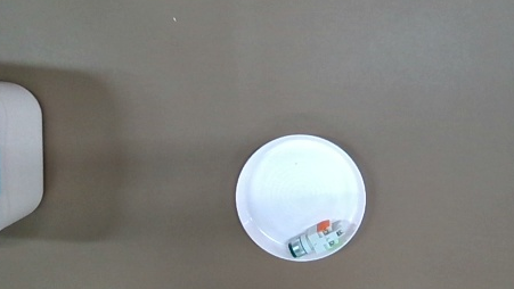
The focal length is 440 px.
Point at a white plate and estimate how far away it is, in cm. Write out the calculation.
Location: (300, 181)
Opposite edges: (236, 198), (365, 198)
Apparent span = 365 - 236 = 129 px
True span ≈ 18.4 cm
Depth = focal length · true span / apparent span = 440 · 18.4 / 129 = 62.8 cm
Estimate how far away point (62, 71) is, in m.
0.627
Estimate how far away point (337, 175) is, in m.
0.633
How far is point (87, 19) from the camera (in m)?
0.615
